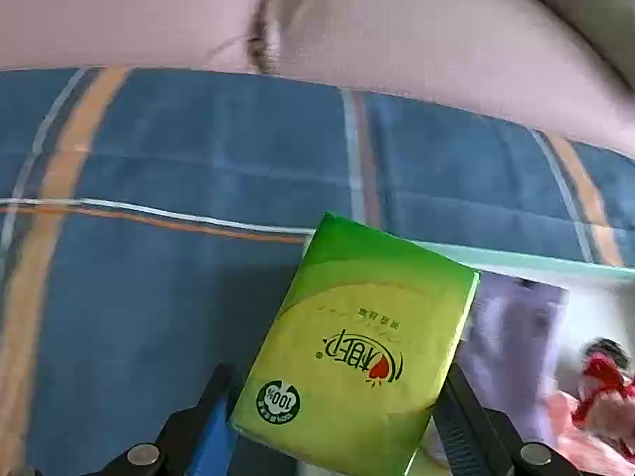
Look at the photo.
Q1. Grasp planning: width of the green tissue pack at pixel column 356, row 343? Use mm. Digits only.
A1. 47

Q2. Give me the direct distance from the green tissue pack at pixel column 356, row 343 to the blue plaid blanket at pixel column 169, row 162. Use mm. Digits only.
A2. 214

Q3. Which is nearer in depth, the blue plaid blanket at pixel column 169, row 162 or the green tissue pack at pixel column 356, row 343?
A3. green tissue pack

